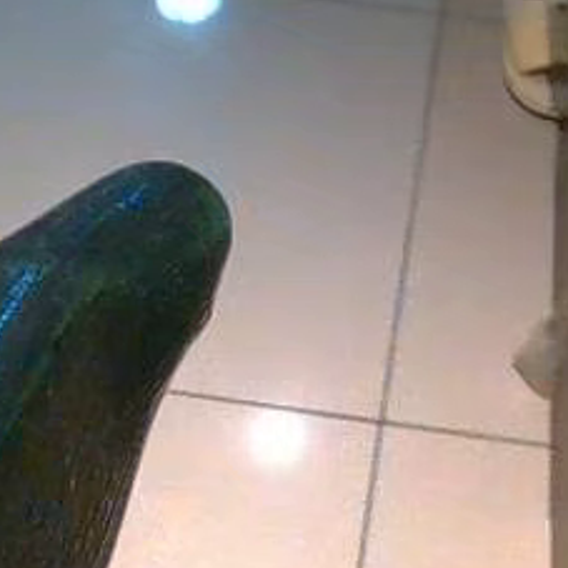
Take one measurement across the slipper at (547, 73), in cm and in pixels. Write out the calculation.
Actual size ≈ 13.3 cm
Edge pixels: (546, 115), (551, 0)
Apparent size = √((551 - 546)² + (115 - 0)²) = 115 px
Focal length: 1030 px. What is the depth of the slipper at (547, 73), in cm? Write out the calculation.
Distance = focal length · actual size / apparent size = 1030 · 13.3 / 115 = 119.1 cm
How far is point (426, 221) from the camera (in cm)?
101.4
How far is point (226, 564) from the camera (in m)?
0.795
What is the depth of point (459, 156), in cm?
107.1
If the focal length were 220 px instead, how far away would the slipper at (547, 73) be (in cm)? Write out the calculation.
Distance = focal length · actual size / apparent size = 220 · 13.3 / 115 = 25.4 cm
